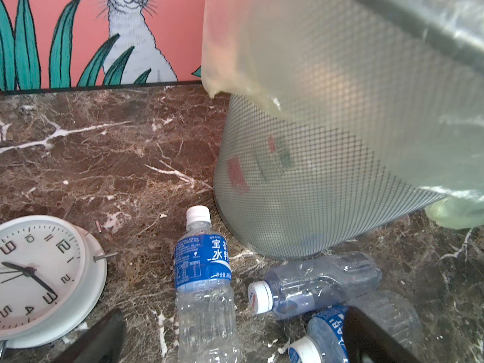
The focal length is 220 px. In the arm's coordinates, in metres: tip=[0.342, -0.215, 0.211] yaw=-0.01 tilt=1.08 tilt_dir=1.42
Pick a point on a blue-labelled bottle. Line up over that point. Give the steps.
Blue-labelled bottle: at (203, 285)
Going straight down, the gripper lands at: (191, 338)
Error right in the image ≈ 0.008 m
Error up in the image ≈ 0.043 m
Image right, in the arm's axes = (cos(yaw), sin(yaw)) = (cos(-0.01), sin(-0.01)) = (1.000, -0.010)
Image up, in the arm's axes = (-sin(yaw), cos(yaw)) = (0.010, 1.000)
Move = error right × image right + error up × image up = 0.008 × (1.000, -0.010) + 0.043 × (0.010, 1.000) = (0.008, 0.043) m
Goal = tip + move = (0.342, -0.215) + (0.008, 0.043) = (0.350, -0.172) m
Distance to move = √(0.008² + 0.043²) = 0.044 m
Lined up already (within 0.02 m)? 0.044 ≥ 0.02, so no
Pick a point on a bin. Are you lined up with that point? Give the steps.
Bin: at (298, 199)
Going straight down, the gripper lands at: (191, 338)
Error right in the image ≈ 0.076 m
Error up in the image ≈ 0.097 m
Image right, in the arm's axes = (cos(yaw), sin(yaw)) = (cos(-0.01), sin(-0.01)) = (1.000, -0.010)
Image up, in the arm's axes = (-sin(yaw), cos(yaw)) = (0.010, 1.000)
Move = error right × image right + error up × image up = 0.076 × (1.000, -0.010) + 0.097 × (0.010, 1.000) = (0.077, 0.096) m
Goal = tip + move = (0.342, -0.215) + (0.077, 0.096) = (0.419, -0.119) m
Distance to move = √(0.077² + 0.096²) = 0.123 m
Lined up (within 0.02 m)? 0.123 ≥ 0.02, so no
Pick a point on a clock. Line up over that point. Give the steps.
Clock: at (23, 279)
Going straight down, the gripper lands at: (191, 338)
Error right in the image ≈ -0.157 m
Error up in the image ≈ 0.044 m
Image right, in the arm's axes = (cos(yaw), sin(yaw)) = (cos(-0.01), sin(-0.01)) = (1.000, -0.010)
Image up, in the arm's axes = (-sin(yaw), cos(yaw)) = (0.010, 1.000)
Move = error right × image right + error up × image up = -0.157 × (1.000, -0.010) + 0.044 × (0.010, 1.000) = (-0.157, 0.046) m
Goal = tip + move = (0.342, -0.215) + (-0.157, 0.046) = (0.185, -0.169) m
Distance to move = √((-0.157)² + 0.046²) = 0.164 m
Lined up already (within 0.02 m)? 0.164 ≥ 0.02, so no
